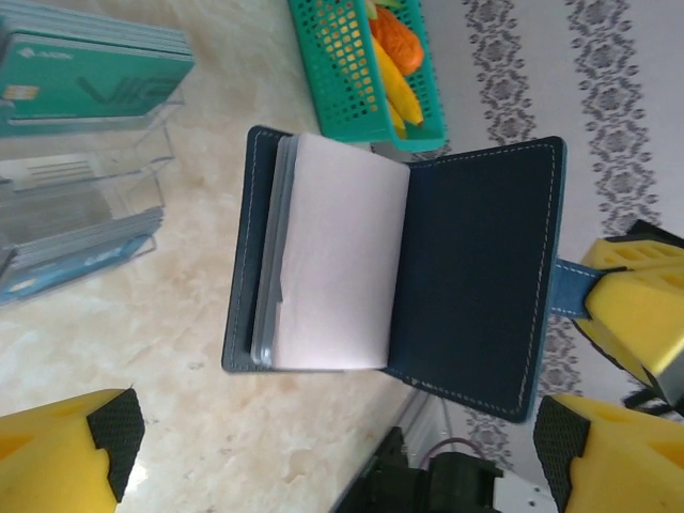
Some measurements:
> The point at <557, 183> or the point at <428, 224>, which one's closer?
the point at <557, 183>
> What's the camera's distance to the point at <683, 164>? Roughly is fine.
57cm
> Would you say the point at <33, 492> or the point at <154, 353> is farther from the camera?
the point at <154, 353>
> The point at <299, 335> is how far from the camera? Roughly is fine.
17cm
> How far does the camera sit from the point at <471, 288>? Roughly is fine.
17cm
